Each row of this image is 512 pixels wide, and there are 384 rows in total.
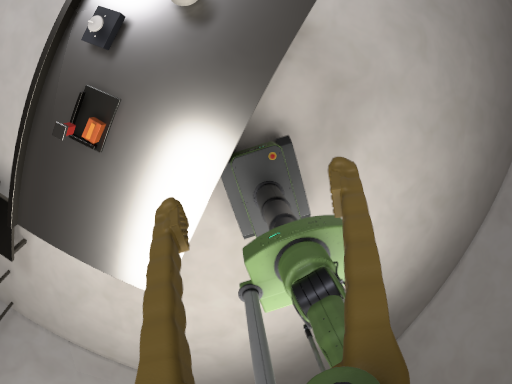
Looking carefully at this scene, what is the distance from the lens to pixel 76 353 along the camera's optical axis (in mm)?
2137

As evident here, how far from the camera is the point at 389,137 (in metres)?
1.88

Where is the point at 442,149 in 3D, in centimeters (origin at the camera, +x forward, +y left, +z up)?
(197.4, -169.4, 38.6)

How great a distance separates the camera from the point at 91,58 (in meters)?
0.71

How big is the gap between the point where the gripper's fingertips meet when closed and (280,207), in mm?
1113

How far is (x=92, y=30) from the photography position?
0.60 meters

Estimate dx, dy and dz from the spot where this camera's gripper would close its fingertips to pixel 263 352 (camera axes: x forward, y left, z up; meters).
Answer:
(0.448, -0.020, -0.429)

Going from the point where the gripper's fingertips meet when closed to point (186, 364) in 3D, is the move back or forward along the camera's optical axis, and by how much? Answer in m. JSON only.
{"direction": "back", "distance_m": 0.107}

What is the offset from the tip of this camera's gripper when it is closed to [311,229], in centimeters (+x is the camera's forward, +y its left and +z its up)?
(67.8, -18.3, -12.2)

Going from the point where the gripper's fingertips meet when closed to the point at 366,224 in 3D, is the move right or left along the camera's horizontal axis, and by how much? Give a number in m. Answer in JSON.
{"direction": "right", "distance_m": 0.043}

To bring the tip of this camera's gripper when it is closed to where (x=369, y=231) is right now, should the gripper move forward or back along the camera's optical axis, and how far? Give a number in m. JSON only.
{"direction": "back", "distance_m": 0.081}

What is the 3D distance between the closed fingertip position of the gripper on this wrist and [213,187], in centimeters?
75.1

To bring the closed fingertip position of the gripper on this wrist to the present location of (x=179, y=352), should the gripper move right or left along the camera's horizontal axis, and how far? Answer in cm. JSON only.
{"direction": "left", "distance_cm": 2.2}

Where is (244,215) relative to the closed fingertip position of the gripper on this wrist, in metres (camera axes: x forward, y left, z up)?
(1.599, 0.077, -0.157)

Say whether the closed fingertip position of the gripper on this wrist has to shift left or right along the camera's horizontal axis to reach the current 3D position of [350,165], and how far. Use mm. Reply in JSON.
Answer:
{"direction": "right", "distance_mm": 56}

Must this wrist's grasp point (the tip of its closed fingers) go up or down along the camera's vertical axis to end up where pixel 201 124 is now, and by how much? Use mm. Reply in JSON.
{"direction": "up", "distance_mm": 222}

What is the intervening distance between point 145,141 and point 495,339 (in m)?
3.35

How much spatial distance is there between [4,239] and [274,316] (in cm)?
255.4

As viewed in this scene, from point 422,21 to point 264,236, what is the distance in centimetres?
218.7

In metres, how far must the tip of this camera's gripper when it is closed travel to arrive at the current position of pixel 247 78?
0.73
